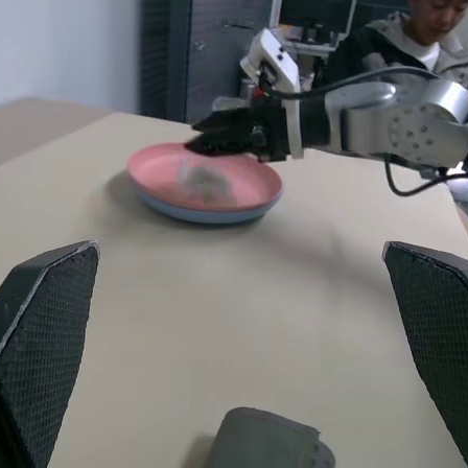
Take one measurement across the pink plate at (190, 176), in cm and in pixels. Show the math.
Physical span ≈ 18.3 cm
Opposite edges: (129, 165), (280, 194)
Span in the image = √((280 - 129)² + (194 - 165)²) = 154 px
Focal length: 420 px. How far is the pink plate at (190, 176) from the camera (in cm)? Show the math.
Depth = focal length × physical span / span in the image = 420 × 18.3 / 154 = 49.9 cm
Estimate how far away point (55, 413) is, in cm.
7.4
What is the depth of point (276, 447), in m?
0.202
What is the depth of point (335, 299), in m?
0.358
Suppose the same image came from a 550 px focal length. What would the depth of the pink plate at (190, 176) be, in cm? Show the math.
Depth = focal length × physical span / span in the image = 550 × 18.3 / 154 = 65.4 cm
